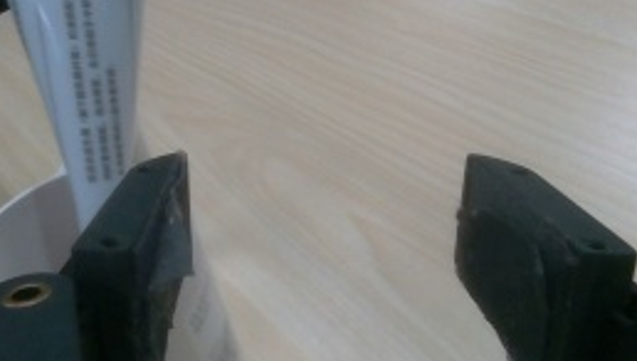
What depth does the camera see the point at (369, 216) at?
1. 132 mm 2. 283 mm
2
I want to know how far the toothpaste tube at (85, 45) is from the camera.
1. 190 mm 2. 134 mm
2
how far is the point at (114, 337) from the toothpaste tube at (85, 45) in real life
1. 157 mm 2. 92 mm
2
